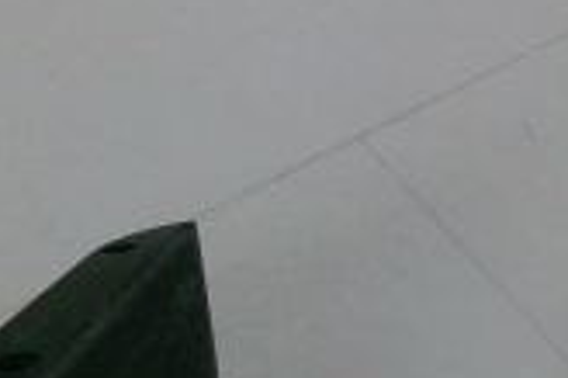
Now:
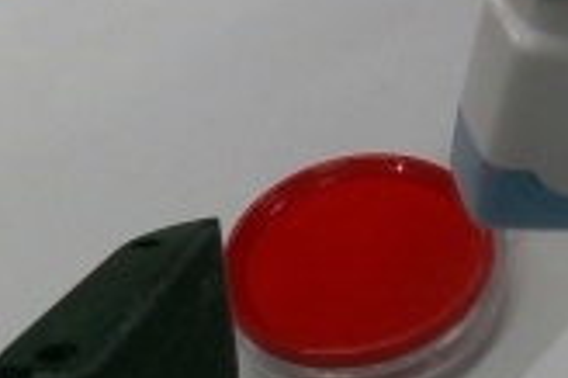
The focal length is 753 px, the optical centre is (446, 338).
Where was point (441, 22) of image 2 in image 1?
out of view
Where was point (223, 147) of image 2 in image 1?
out of view
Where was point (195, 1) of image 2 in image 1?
out of view
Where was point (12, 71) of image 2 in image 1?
out of view
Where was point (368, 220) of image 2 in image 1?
out of view
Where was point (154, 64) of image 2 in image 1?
out of view
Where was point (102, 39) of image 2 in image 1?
out of view
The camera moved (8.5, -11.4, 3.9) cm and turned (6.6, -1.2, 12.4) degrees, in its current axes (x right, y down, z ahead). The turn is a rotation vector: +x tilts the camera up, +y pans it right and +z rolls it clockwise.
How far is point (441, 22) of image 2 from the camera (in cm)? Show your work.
Match in image 1: out of view, so can't triangulate
Estimated depth ≈ 29.2 cm
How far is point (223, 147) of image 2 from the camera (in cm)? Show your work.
Match in image 1: out of view, so can't triangulate
Estimated depth ≈ 26.0 cm
